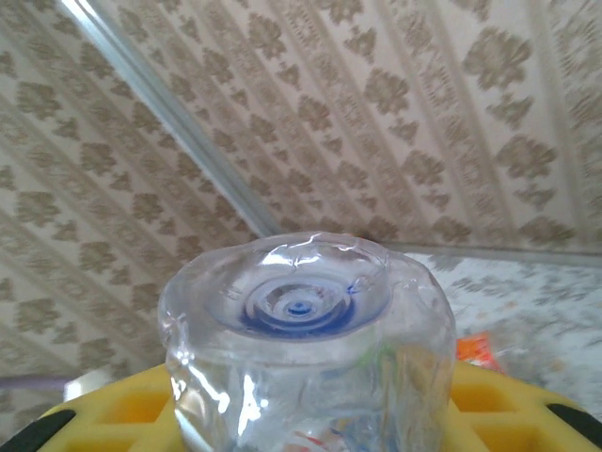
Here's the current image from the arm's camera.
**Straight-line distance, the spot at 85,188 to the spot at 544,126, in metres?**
0.761 metres

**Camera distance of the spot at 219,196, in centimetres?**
90.6 centimetres

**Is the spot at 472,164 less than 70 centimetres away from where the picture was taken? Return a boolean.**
True

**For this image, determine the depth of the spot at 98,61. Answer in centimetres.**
72.0 centimetres

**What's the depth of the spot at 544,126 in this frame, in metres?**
0.414 metres

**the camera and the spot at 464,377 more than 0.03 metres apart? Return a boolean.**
True

